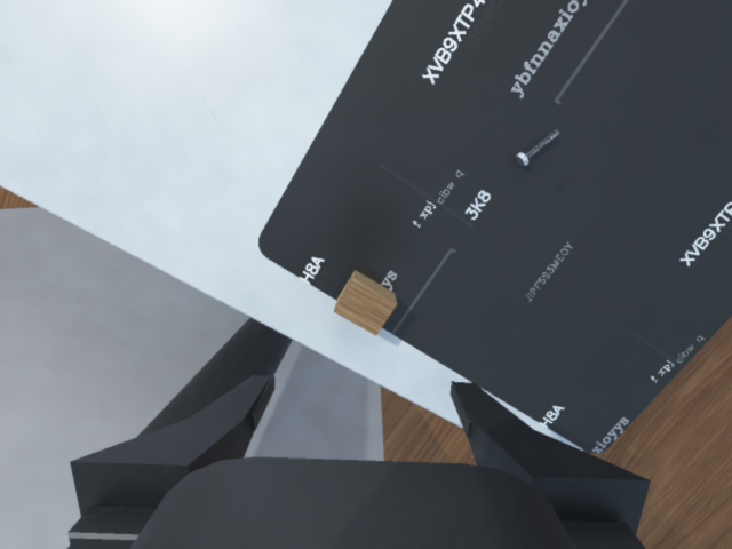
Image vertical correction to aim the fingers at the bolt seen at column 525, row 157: up
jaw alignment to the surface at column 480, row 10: 2.9 in right / 6.7 in up
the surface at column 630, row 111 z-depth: 9.4 in
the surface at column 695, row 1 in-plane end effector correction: 8.2 in right / 6.9 in up
